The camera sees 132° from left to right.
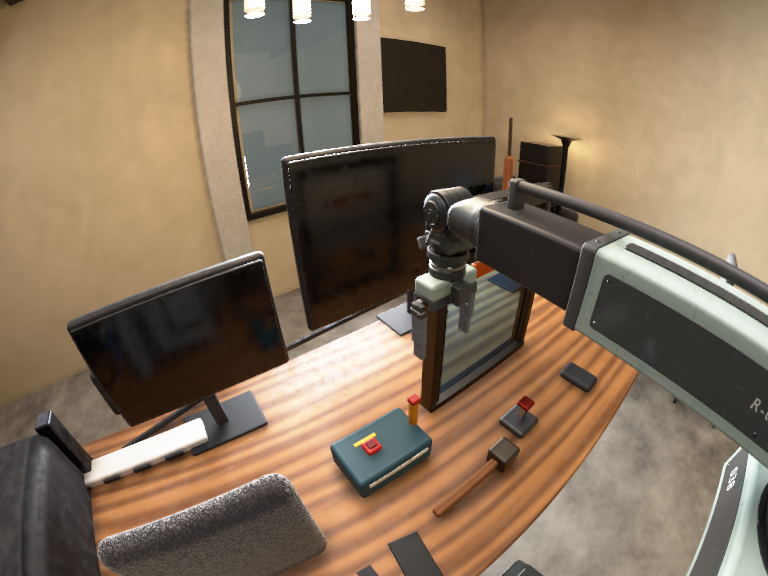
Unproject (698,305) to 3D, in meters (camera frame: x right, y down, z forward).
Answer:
(0.247, 0.014, 0.179)

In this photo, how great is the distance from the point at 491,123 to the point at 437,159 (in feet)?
10.33

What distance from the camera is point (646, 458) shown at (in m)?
1.33

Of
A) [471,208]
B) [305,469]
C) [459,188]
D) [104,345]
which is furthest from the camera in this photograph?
[305,469]

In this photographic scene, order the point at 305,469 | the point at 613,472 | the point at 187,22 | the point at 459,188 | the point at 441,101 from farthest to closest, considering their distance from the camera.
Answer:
the point at 441,101
the point at 187,22
the point at 613,472
the point at 305,469
the point at 459,188

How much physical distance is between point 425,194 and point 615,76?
2852 millimetres

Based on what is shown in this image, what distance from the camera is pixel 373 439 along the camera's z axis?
809 mm

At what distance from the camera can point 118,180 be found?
5.962ft

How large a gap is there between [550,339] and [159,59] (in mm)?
3007

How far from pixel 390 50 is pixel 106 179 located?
2.70 metres

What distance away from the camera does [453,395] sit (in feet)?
3.43

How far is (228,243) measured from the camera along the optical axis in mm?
2489

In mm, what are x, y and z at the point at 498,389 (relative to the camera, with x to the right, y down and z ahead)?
(398, 353, 1075)

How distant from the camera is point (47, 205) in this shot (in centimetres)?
149.3

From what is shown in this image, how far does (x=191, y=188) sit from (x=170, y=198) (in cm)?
18.6

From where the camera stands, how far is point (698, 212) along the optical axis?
202.4 cm

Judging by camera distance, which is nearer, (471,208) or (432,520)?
(471,208)

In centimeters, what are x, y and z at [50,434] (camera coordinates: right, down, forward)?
(-99.4, 43.7, 56.1)

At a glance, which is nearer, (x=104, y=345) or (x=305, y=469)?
(x=104, y=345)

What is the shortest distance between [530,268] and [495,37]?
13.701 ft

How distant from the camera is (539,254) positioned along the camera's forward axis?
33.2 centimetres

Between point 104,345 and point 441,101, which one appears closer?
point 104,345

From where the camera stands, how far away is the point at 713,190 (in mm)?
1827
